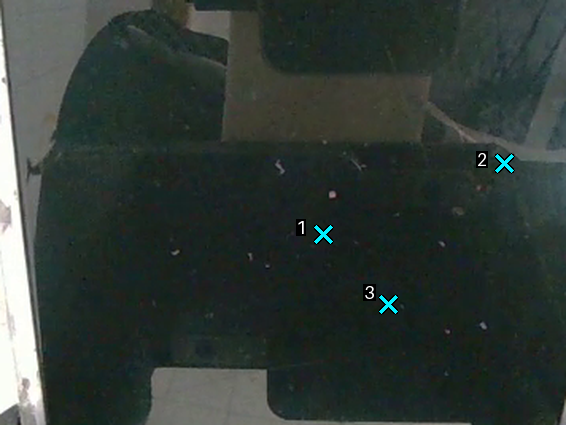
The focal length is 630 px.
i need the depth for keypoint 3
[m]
About 0.085m.
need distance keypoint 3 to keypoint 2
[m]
It's about 0.024m.
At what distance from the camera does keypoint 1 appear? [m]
Estimated at 0.082m.
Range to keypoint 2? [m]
Its depth is about 0.078m.
